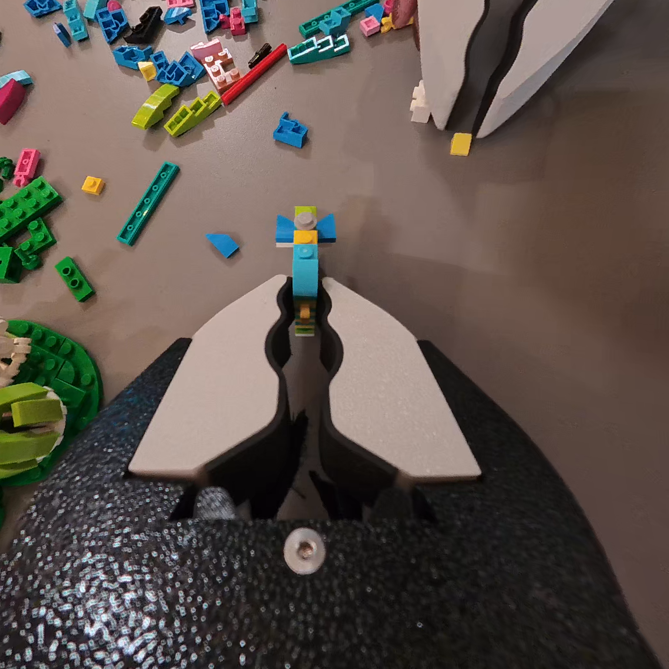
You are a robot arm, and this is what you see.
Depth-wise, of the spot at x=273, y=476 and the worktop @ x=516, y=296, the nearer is the spot at x=273, y=476.
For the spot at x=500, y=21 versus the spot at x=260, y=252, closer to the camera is the spot at x=260, y=252.
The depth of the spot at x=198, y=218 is 0.16 meters.
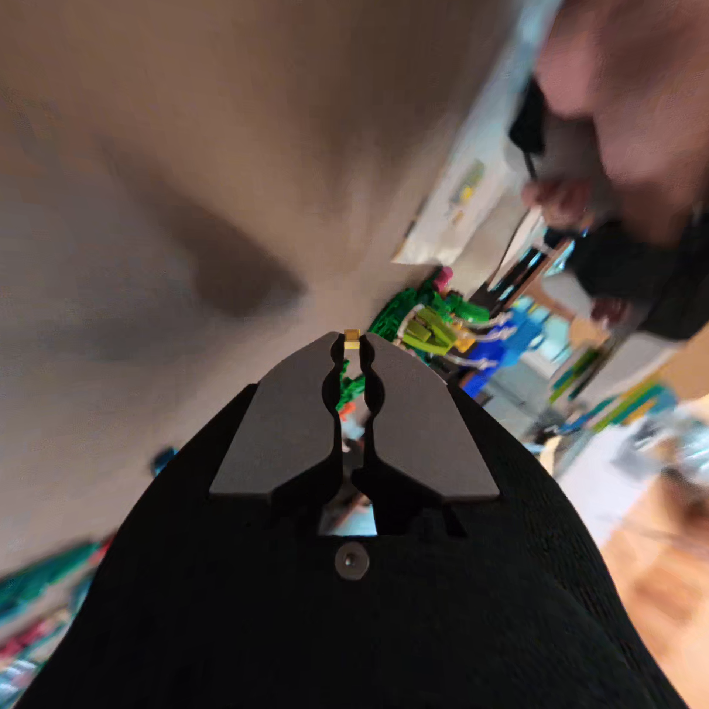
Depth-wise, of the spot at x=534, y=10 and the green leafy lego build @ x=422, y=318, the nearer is the spot at x=534, y=10.
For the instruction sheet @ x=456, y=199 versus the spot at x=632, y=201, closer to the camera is the spot at x=632, y=201.
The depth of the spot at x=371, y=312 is 0.20 meters.
